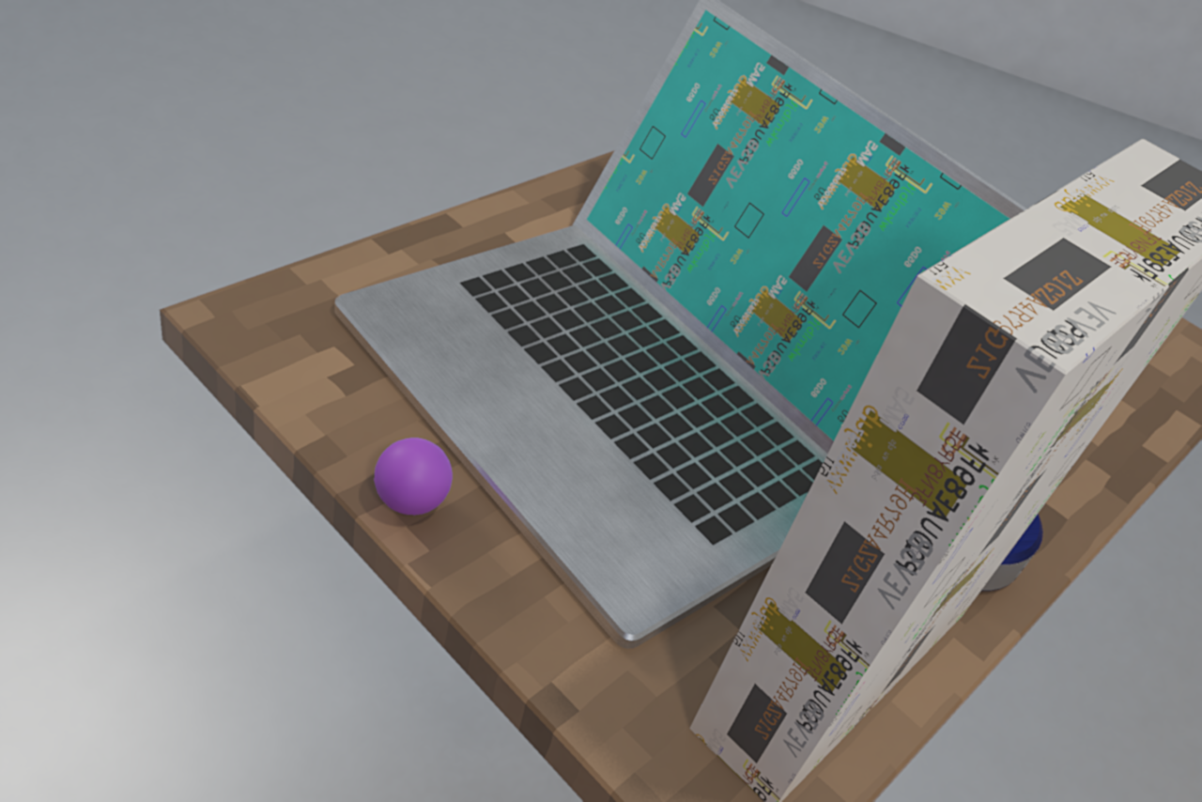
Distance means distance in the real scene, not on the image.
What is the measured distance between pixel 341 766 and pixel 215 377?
28.94 inches

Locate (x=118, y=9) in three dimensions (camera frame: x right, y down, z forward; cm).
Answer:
(-105.1, -85.3, 237.8)

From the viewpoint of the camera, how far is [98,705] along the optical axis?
1.25 m

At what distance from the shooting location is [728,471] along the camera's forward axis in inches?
26.59

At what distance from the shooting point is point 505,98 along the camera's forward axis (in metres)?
2.44

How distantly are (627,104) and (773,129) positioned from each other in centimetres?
188.0

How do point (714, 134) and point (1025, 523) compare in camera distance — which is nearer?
point (1025, 523)

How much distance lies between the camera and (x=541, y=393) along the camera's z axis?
2.271 ft

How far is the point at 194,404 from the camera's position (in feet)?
5.28

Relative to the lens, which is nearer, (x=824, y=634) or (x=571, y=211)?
(x=824, y=634)

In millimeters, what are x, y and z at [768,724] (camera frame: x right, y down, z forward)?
(78, 150, 506)

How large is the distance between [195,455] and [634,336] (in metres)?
1.00

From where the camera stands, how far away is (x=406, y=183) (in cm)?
212.6

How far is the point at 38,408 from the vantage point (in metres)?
1.54

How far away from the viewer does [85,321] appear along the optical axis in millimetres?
1686

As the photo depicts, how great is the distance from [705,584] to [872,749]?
0.399 feet

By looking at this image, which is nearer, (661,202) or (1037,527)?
(1037,527)

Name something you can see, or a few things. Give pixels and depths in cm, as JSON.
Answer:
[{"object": "laptop", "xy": [682, 324], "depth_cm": 77.2}]
